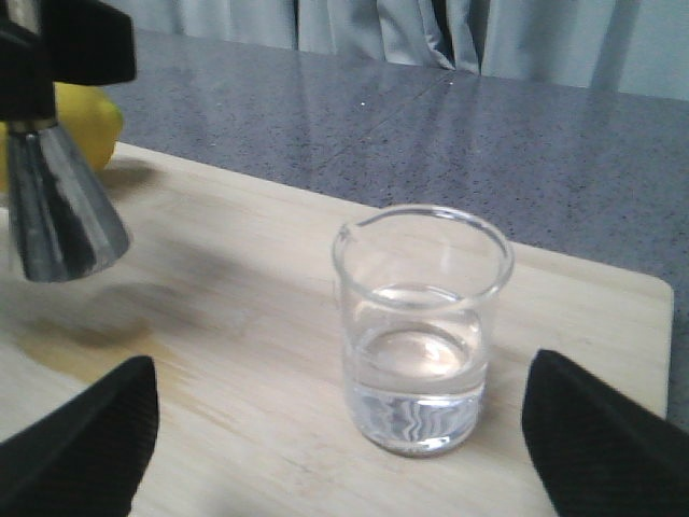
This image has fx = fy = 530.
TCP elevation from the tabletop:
4.8 centimetres
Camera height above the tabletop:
13.9 centimetres
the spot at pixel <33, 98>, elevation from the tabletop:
9.5 centimetres
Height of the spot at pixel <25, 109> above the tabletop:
9.2 centimetres
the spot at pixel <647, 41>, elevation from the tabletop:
2.1 centimetres
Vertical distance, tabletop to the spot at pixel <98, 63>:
9.6 centimetres
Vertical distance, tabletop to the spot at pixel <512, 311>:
0.0 centimetres
